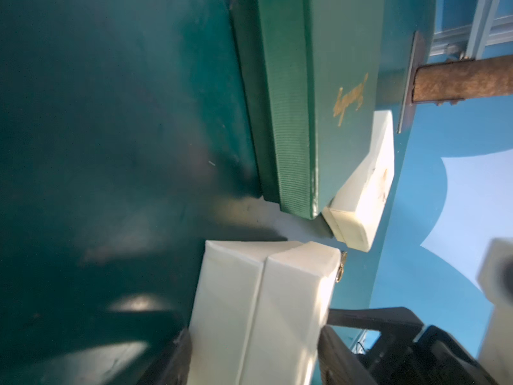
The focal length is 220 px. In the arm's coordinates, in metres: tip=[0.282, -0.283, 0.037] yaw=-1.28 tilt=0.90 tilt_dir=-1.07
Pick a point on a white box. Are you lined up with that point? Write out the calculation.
White box: at (248, 316)
Where the gripper would land if lowered vertically: (255, 326)
Offset right in the image ≈ -0.009 m
Offset up in the image ≈ 0.015 m
Image right, in the arm's axes = (cos(yaw), sin(yaw)) = (cos(-1.28), sin(-1.28)) = (0.287, -0.958)
Image up, in the arm's axes = (-sin(yaw), cos(yaw)) = (0.958, 0.287)
Move = offset right · image right + offset up · image up = -0.009 · (0.287, -0.958) + 0.015 · (0.958, 0.287) = (0.012, 0.013) m
Target = tip + move = (0.282, -0.283) + (0.012, 0.013) = (0.294, -0.270) m
Length of the move = √(0.012² + 0.013²) = 0.018 m
Lined up (within 0.02 m)? 0.018 < 0.02, so yes
